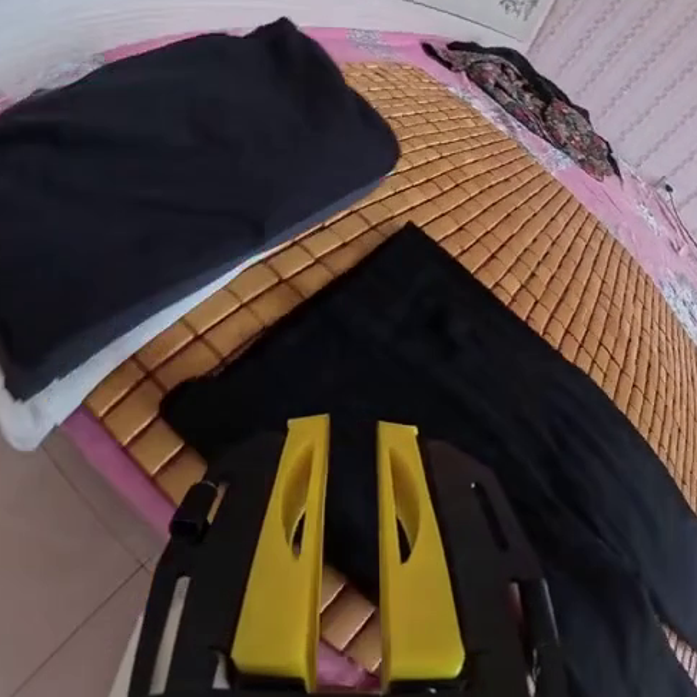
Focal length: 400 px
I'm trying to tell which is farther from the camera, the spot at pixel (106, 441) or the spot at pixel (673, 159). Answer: the spot at pixel (673, 159)
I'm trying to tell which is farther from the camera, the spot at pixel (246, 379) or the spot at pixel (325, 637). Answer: the spot at pixel (246, 379)
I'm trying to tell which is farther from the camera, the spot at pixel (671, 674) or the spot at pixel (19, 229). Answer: the spot at pixel (671, 674)
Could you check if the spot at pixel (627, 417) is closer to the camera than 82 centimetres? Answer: yes
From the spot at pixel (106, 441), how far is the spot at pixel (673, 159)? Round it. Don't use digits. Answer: one hundred ninety-four centimetres
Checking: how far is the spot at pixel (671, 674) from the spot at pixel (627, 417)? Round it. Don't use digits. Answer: twenty-seven centimetres
